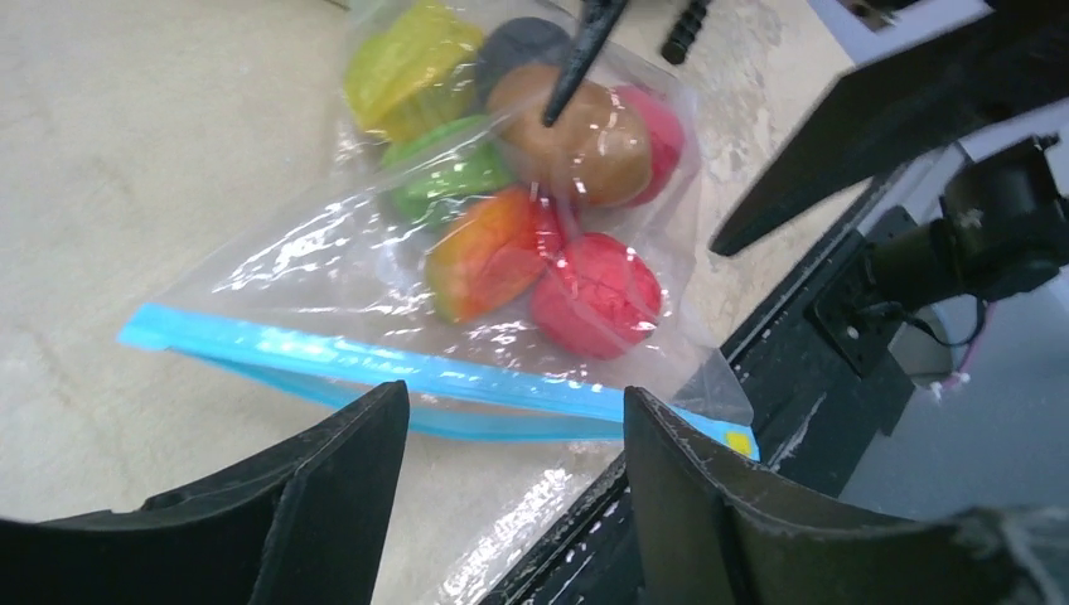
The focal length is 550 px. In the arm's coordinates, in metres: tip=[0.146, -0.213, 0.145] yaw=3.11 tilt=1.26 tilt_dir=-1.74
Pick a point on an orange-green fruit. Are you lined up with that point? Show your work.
Orange-green fruit: at (496, 251)
Where the gripper would land if lowered straight down: (443, 435)
Gap right in the image ≈ 0.023 m
Gap up in the image ≈ 0.092 m
Image right, in the arm's axes = (cos(yaw), sin(yaw)) = (cos(3.11), sin(3.11)) = (-1.000, 0.032)
Image up, in the arm's axes = (-sin(yaw), cos(yaw)) = (-0.032, -1.000)
Move = gap right × image right + gap up × image up = 0.023 × (-1.000, 0.032) + 0.092 × (-0.032, -1.000) = (-0.026, -0.091) m
Goal = tip + move = (0.146, -0.213) + (-0.026, -0.091) = (0.120, -0.304) m
Length of the move = √((-0.026)² + (-0.091)²) = 0.095 m
Lined up (within 0.02 m)? 0.095 ≥ 0.02, so no
